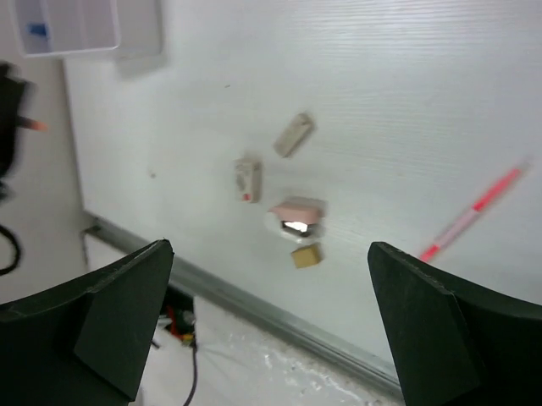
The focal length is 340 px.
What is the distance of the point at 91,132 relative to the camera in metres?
0.674

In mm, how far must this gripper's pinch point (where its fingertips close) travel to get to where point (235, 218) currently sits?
333

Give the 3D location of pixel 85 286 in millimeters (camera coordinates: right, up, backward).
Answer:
(-51, -23, -91)

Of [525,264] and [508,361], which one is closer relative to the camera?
[508,361]

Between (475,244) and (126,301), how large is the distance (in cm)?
30.5

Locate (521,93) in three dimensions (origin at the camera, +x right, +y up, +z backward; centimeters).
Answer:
(19.8, 8.4, -25.7)

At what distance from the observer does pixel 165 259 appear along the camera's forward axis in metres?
0.144

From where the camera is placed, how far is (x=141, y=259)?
0.119 m

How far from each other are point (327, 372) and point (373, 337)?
100 millimetres

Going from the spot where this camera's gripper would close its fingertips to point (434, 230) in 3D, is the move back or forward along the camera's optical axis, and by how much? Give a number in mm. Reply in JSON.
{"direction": "forward", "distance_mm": 171}

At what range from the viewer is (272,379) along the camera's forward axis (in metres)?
0.513

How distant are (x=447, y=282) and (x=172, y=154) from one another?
493 millimetres

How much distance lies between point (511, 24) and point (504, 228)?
163 mm

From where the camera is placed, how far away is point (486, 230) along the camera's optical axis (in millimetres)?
293

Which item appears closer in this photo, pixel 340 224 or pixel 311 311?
pixel 340 224

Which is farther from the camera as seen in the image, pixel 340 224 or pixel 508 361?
pixel 340 224

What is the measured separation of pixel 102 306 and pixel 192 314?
1.795ft

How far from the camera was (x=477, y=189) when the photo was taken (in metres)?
0.290

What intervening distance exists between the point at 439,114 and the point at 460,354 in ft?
0.881

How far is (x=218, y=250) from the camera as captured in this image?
51.8cm

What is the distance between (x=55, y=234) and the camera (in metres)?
0.758

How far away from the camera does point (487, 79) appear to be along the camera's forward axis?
0.268 metres

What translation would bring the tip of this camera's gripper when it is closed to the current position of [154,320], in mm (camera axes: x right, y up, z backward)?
(-44, -26, 19)

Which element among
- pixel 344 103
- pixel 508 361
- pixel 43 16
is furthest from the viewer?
pixel 43 16

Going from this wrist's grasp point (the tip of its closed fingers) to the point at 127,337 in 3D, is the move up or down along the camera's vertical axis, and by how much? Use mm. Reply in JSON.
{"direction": "down", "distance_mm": 23}

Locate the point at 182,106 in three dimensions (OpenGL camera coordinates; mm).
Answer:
(-126, 140, -492)

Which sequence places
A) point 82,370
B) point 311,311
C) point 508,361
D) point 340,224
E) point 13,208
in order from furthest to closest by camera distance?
point 13,208, point 311,311, point 340,224, point 82,370, point 508,361
